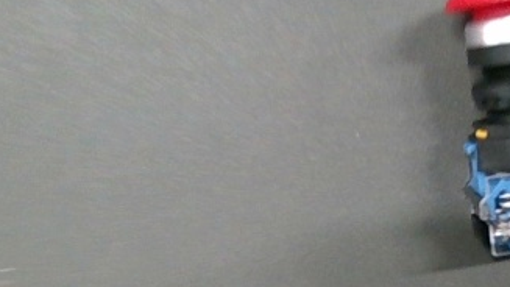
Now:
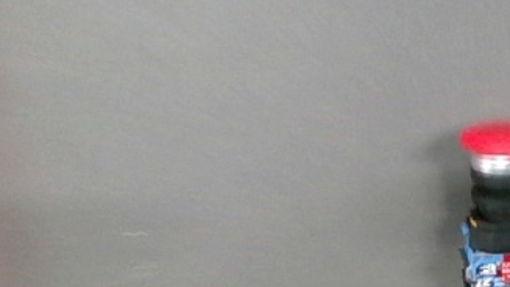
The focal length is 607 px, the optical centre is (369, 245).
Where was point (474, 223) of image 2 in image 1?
[483, 134]
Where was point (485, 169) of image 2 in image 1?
[491, 40]
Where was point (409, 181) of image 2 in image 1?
[379, 96]
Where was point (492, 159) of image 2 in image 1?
[499, 23]
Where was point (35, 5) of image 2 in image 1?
out of view
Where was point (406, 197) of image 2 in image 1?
[377, 120]
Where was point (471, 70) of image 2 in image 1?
out of view
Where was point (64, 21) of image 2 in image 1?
out of view
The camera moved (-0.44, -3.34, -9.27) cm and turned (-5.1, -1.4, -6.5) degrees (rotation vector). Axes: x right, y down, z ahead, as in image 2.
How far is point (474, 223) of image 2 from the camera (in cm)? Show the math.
In image 1: (483, 134)
Lens distortion: small
With the camera's turn undone = (483, 134) rotated by (5.1, 1.4, 6.5) degrees = (516, 91)
Disparity in y = 91 - 223 = -132 px
Pixels from centre = 91 - 245 = -154 px
Depth = (focal length * move down - pixels from centre * move ahead) / disparity = (607 * (-3.34) - (-154) * (-9.27)) / (-132) = (-2027.38 - 1427.58) / (-132) = -3454.96 / (-132) = 26.2 cm
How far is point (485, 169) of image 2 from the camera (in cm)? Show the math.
In image 1: (491, 40)
Lens distortion: small
With the camera's turn undone = (491, 40) rotated by (5.1, 1.4, 6.5) degrees = (537, -7)
Disparity in y = -7 - 169 = -176 px
Pixels from centre = -7 - 245 = -252 px
Depth = (focal length * move down - pixels from centre * move ahead) / disparity = (607 * (-3.34) - (-252) * (-9.27)) / (-176) = (-2027.38 - 2336.04) / (-176) = -4363.42 / (-176) = 24.8 cm
